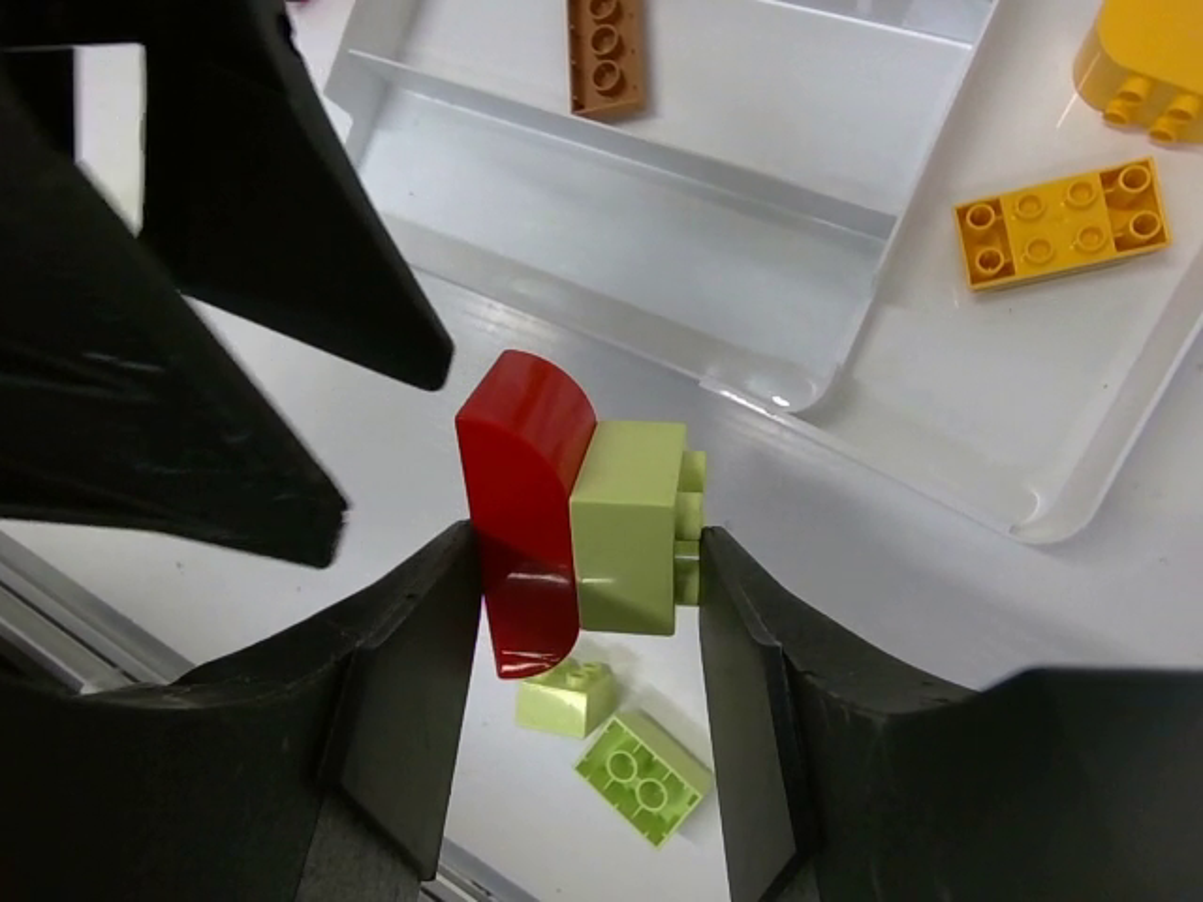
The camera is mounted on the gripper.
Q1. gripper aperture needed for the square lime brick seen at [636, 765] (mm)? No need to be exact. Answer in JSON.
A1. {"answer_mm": 46}

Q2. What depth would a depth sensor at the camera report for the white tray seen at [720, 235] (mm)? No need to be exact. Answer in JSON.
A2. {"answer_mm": 311}

